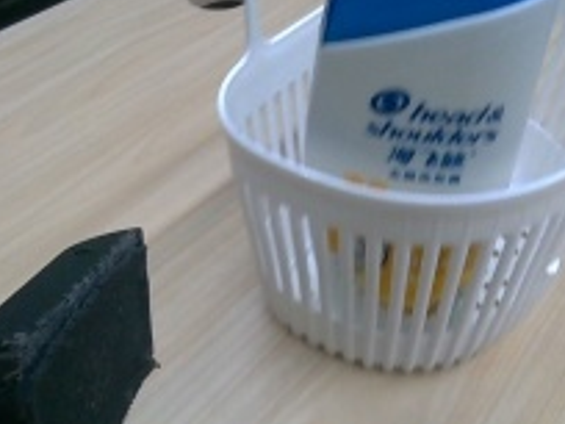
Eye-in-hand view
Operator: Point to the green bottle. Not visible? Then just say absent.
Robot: absent
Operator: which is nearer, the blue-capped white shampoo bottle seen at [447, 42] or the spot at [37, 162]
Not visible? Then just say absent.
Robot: The blue-capped white shampoo bottle seen at [447, 42].
